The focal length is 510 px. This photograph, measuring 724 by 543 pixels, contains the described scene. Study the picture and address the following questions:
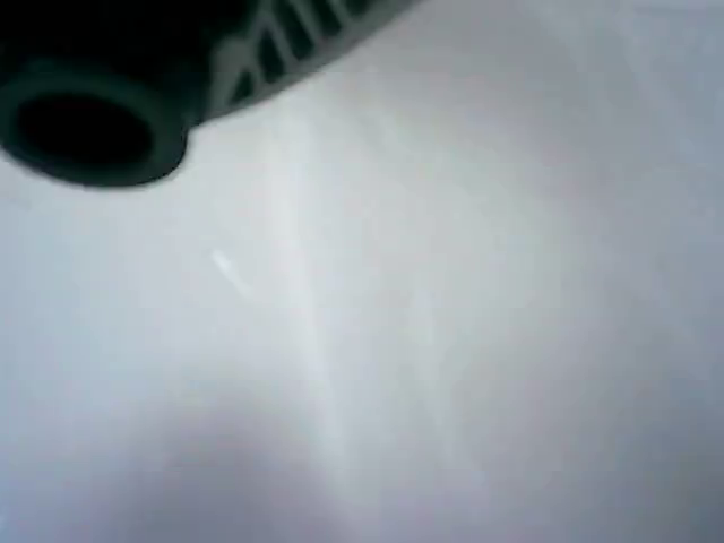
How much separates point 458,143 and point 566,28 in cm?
4.3

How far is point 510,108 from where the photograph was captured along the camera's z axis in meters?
0.161

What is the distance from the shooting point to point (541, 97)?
0.159 m

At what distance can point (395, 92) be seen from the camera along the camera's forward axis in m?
0.160

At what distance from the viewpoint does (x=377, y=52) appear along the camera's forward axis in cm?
15.5

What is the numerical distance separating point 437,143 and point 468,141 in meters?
0.010

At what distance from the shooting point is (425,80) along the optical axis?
0.158 metres

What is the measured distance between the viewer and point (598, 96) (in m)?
0.158

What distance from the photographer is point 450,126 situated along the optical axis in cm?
16.5

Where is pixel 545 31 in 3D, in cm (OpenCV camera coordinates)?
(5.5, -6.7, 14.9)

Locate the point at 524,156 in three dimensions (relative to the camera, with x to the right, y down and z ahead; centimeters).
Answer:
(5.5, -3.5, 16.9)

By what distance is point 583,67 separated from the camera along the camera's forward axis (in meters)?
0.154

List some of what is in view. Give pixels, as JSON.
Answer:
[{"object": "sleeve", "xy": [85, 129]}, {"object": "white sheet", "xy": [453, 341]}]
